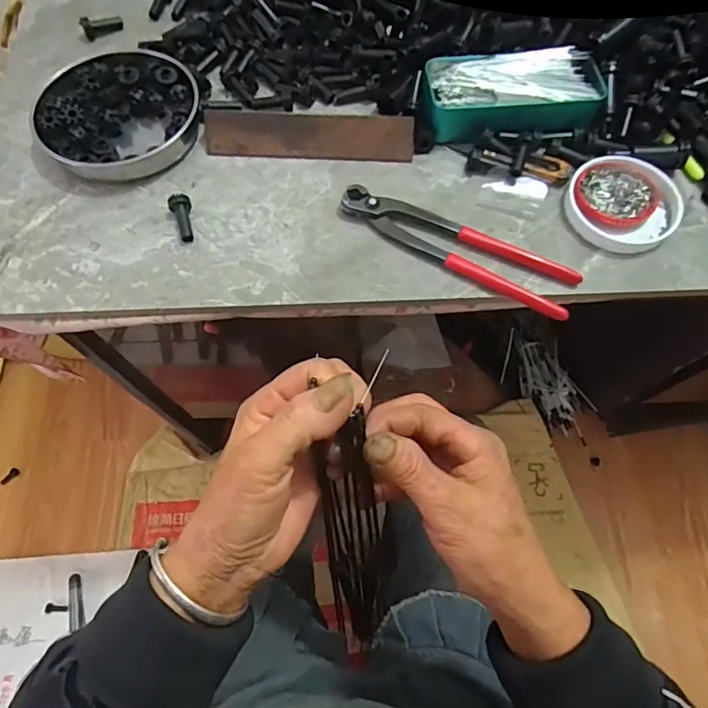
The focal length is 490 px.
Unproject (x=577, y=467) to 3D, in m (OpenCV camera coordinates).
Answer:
(0.516, 0.262, 1.130)

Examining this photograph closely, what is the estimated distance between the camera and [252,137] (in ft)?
1.45

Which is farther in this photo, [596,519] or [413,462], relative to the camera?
[596,519]

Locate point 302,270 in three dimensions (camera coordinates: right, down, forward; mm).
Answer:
(-42, -67, 394)

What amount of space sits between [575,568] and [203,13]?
3.814 feet

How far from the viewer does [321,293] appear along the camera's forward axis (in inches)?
15.11

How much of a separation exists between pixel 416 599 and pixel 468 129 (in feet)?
1.43

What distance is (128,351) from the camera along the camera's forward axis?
1.20 meters

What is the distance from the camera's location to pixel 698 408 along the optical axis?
112.0 cm

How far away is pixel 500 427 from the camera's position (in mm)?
1147

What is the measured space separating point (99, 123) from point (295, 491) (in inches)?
15.13

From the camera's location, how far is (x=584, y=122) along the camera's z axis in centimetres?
44.8

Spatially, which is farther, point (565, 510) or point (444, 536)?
point (565, 510)

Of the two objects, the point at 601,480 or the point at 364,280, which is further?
the point at 601,480

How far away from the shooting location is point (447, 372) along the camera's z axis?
3.921 feet

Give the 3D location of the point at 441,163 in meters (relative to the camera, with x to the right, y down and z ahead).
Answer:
(0.079, -0.173, 0.444)

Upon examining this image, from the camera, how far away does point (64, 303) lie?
383mm

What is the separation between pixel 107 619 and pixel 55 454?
106.3 cm

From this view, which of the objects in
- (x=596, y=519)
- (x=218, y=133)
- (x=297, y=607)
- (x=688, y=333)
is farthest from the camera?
(x=596, y=519)

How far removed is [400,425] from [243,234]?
9.02 inches

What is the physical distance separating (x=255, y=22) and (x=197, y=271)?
0.29m

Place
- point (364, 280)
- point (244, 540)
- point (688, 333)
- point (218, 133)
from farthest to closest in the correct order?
point (688, 333) > point (218, 133) > point (364, 280) > point (244, 540)

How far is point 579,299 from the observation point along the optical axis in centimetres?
40.1
